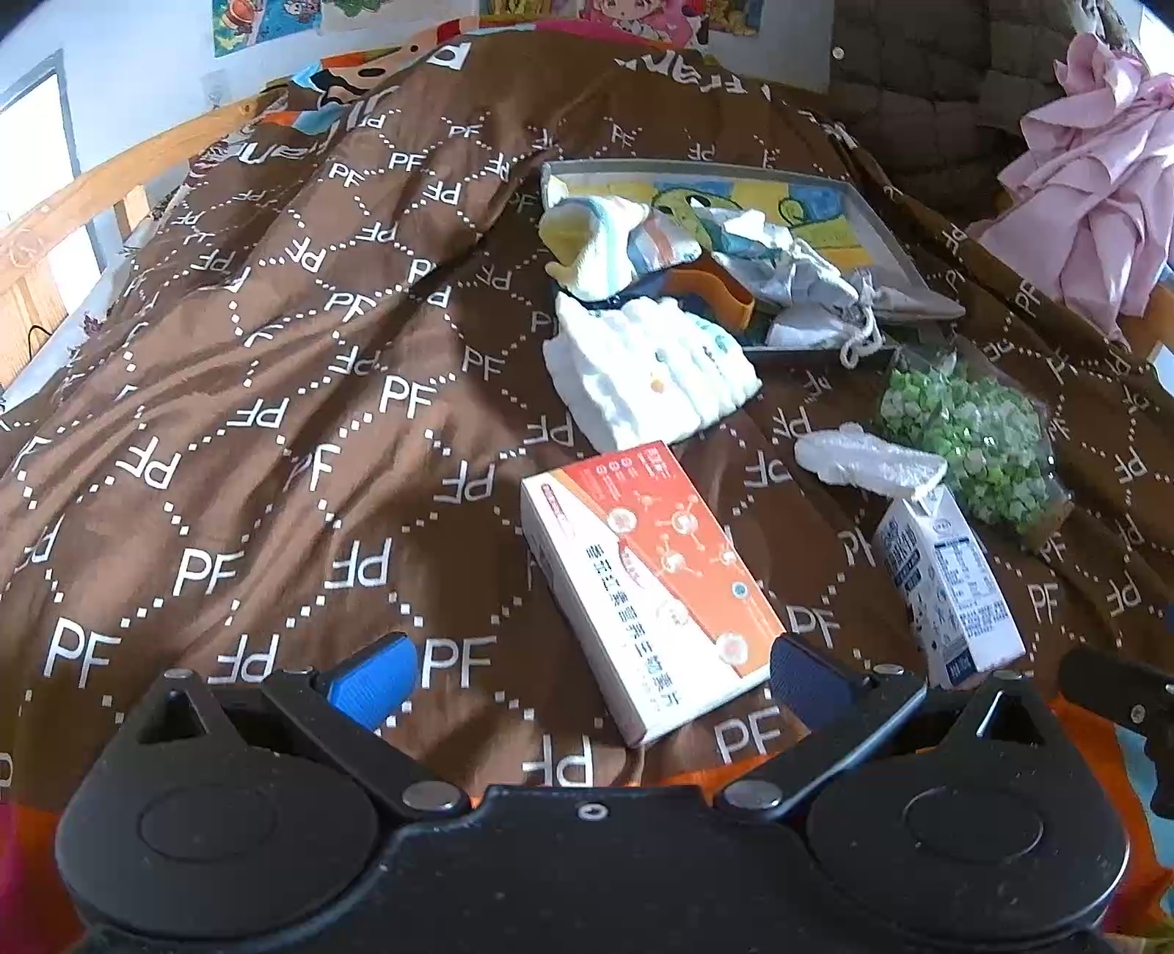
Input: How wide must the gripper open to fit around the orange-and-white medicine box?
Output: About 8.4 cm
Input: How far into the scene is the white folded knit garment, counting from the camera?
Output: About 34.5 cm
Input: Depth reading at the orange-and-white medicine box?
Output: About 23.6 cm
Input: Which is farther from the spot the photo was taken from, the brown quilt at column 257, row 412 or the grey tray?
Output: The grey tray
